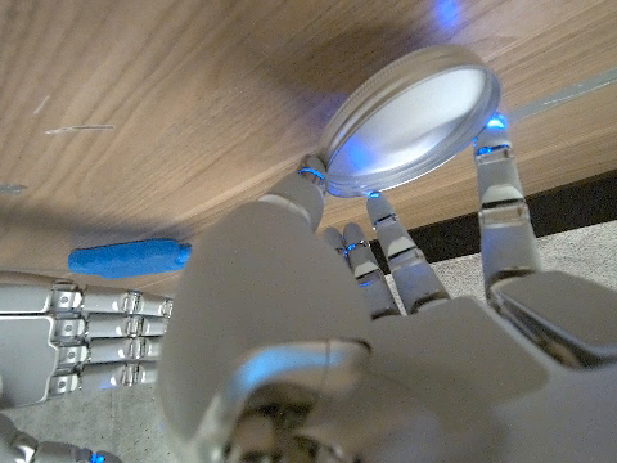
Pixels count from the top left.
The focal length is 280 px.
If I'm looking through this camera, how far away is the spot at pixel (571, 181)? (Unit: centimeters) 36.7
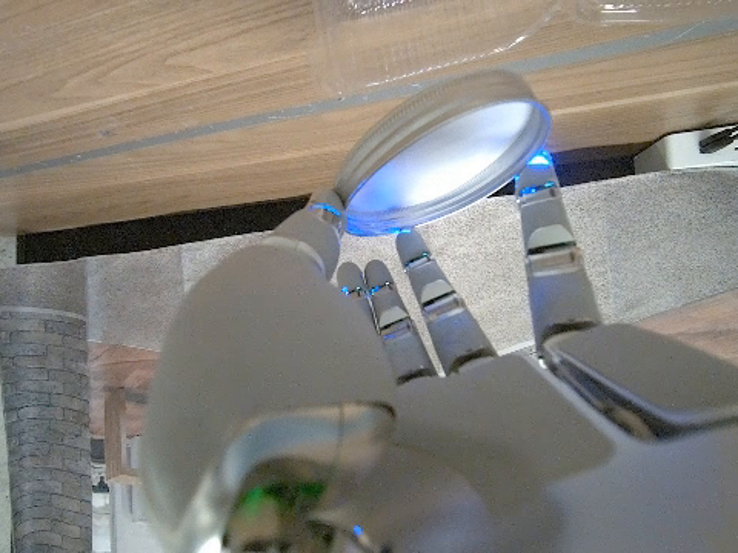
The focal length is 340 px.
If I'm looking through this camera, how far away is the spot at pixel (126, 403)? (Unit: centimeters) 59.8
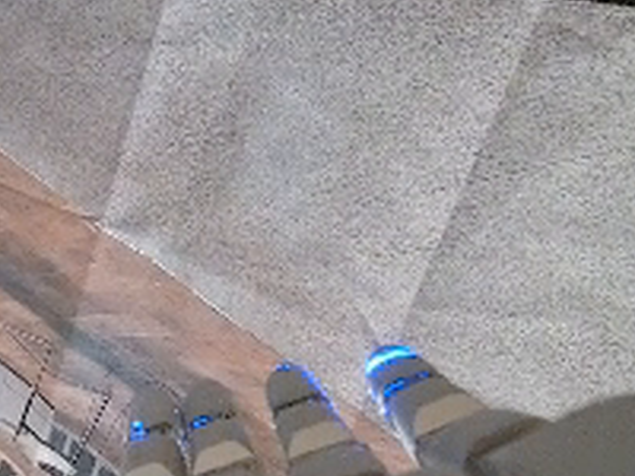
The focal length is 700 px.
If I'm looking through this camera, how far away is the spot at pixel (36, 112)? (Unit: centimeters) 55.7
